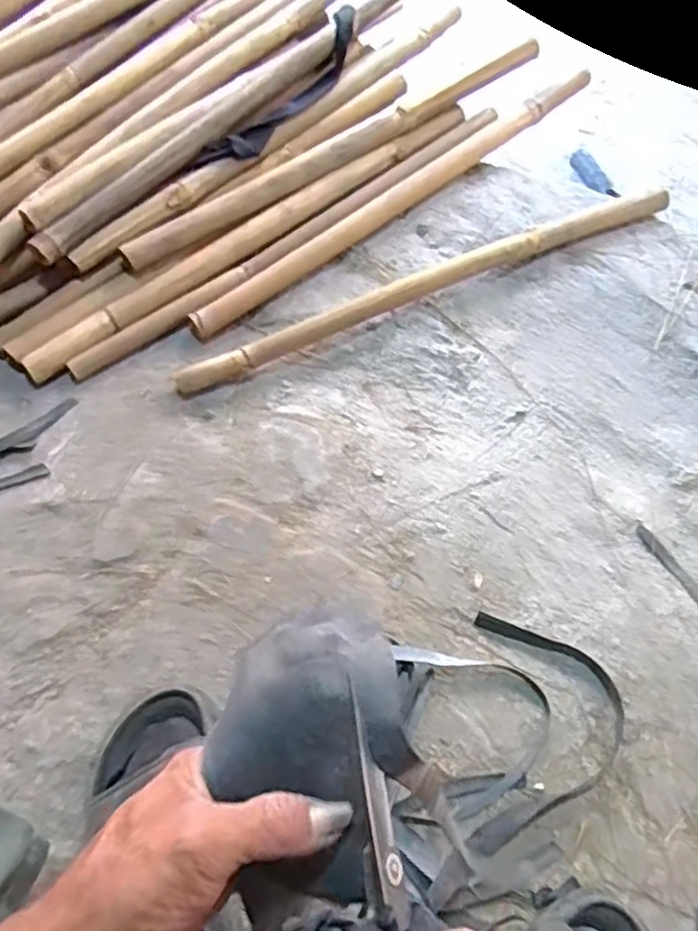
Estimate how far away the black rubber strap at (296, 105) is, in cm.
88.8
